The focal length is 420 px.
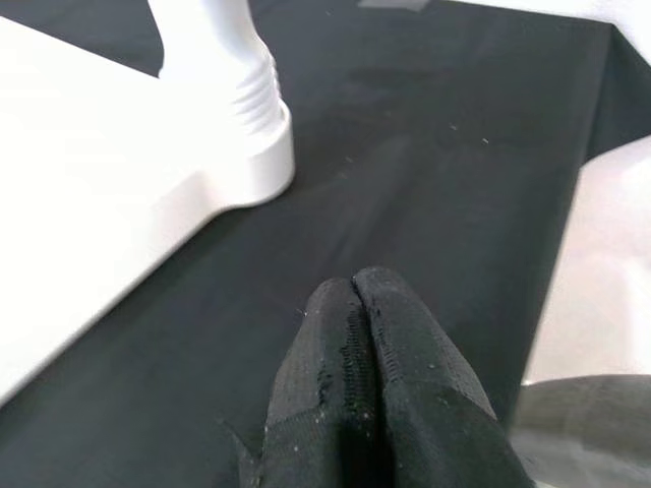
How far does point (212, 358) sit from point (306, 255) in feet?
0.224

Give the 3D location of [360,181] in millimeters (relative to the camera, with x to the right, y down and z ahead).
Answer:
(19, -36, 248)

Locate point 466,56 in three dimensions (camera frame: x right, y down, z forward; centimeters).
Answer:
(11.4, -15.4, 34.3)

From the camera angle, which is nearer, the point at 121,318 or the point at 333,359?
the point at 333,359

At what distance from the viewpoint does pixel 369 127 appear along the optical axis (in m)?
0.280

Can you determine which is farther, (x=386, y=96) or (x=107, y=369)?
(x=386, y=96)

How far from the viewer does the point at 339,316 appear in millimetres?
75

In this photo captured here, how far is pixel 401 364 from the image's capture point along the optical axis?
0.063m

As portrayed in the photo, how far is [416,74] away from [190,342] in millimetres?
261

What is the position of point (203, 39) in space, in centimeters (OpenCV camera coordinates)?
(-5.0, -8.2, 16.7)

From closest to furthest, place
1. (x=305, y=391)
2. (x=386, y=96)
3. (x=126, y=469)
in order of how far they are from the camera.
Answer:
(x=305, y=391) → (x=126, y=469) → (x=386, y=96)

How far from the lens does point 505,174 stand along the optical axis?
251mm

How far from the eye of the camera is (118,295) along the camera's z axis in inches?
7.88

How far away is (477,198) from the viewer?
23.8 centimetres

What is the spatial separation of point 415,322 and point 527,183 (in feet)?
0.686

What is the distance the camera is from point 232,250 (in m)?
0.215

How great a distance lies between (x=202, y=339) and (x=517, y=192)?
0.621ft

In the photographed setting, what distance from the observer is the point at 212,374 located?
0.173 meters

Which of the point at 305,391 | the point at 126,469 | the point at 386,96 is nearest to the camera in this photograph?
the point at 305,391

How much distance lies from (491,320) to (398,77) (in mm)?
210

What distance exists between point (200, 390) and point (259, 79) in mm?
137

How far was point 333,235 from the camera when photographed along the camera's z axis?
22.2cm

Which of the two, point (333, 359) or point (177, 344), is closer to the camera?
point (333, 359)
